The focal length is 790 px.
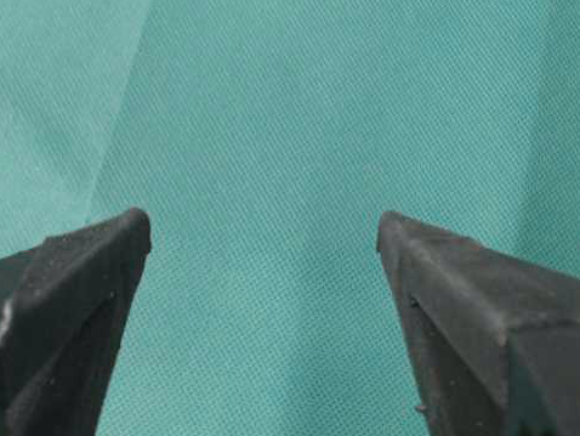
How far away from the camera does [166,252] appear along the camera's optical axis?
0.227 meters

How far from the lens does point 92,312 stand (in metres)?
0.125

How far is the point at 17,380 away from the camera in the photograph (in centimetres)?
9.2

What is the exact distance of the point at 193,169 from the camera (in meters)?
0.233

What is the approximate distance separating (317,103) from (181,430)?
10.3 cm

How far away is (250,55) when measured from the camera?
0.795ft

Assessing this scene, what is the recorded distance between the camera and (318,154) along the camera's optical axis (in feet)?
0.779

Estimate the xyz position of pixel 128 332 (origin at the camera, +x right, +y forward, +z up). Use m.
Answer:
(-0.045, 0.221, -0.032)

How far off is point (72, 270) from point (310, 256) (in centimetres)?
12.5

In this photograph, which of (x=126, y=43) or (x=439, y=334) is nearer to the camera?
(x=439, y=334)

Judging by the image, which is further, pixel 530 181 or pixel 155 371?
pixel 530 181

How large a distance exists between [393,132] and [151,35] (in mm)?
80

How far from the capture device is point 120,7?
0.793 feet

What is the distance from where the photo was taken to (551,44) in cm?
25.1

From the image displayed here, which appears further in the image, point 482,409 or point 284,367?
point 284,367

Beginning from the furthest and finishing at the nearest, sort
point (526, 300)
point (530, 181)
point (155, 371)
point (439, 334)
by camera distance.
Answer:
point (530, 181) → point (155, 371) → point (439, 334) → point (526, 300)

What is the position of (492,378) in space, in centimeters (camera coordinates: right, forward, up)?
(2.5, 9.9, -2.0)

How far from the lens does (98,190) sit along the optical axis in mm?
229

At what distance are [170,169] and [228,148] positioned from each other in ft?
0.060

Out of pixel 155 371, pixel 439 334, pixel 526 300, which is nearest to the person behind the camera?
pixel 526 300

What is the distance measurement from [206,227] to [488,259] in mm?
124

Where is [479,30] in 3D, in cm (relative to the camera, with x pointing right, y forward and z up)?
(6.0, 25.0, 5.9)

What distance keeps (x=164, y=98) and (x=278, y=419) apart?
0.100m
